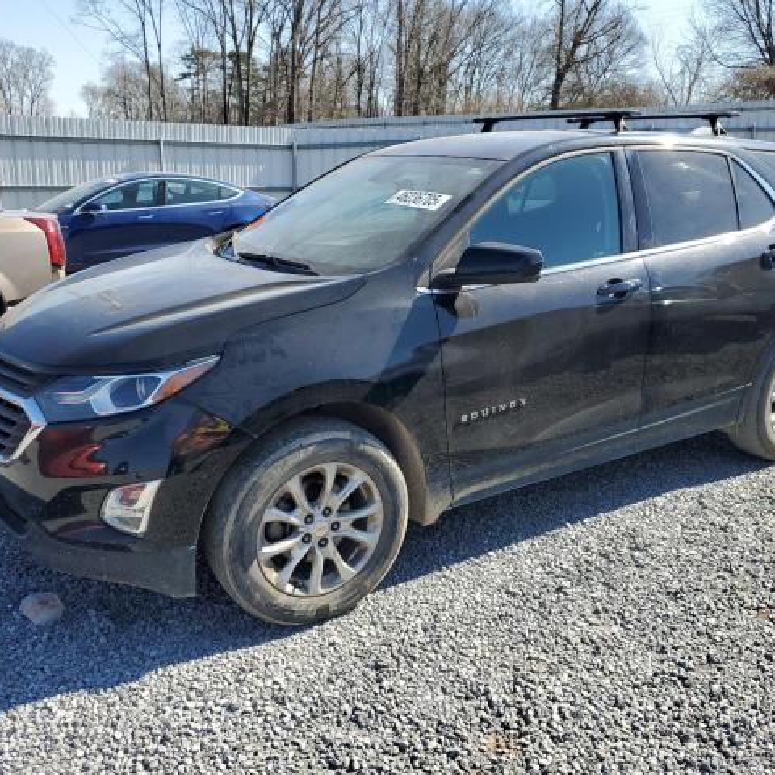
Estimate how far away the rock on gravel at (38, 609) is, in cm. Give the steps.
Opposite edges: (18, 609), (64, 609)
Physical span ≈ 17.2 cm
Span in the image = 64 − 18 = 46 px
Focal length ≈ 810 px
Depth = focal length × physical span ÷ span in the image = 810 × 17.2 ÷ 46 = 302.9 cm
